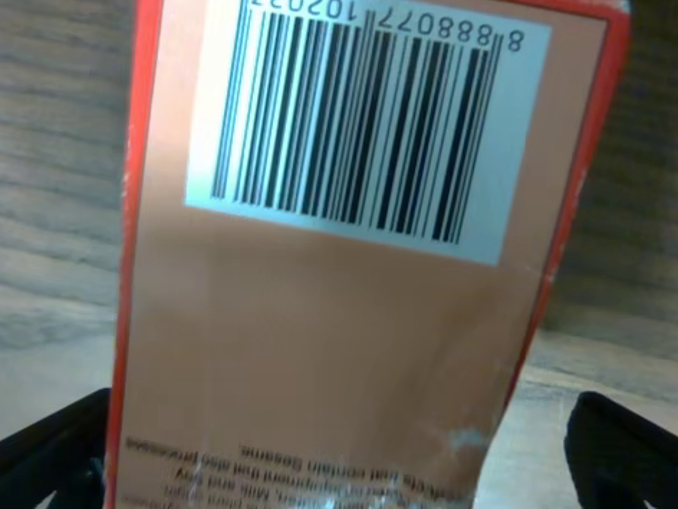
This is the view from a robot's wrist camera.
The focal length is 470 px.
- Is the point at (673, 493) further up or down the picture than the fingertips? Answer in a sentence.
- In the picture, the point at (673, 493) appears further down.
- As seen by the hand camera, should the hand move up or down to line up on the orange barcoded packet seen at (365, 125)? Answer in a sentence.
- Seen from the hand camera, aiming at the orange barcoded packet calls for a shift up.
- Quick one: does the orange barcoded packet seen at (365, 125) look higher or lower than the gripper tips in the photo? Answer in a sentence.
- The orange barcoded packet seen at (365, 125) is higher in the photo.
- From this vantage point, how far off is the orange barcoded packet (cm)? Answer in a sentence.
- The range from the camera to the orange barcoded packet is 6 cm.
